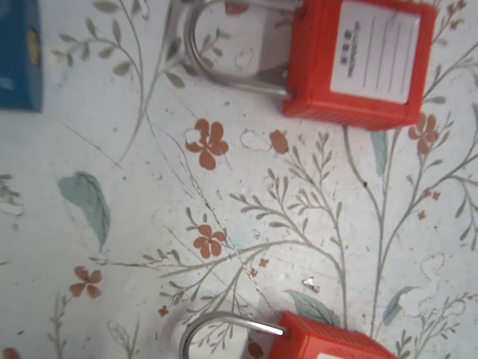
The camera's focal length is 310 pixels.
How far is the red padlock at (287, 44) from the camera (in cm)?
10.8
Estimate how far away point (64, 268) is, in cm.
11.6
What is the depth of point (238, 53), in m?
0.116
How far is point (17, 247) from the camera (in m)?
0.113
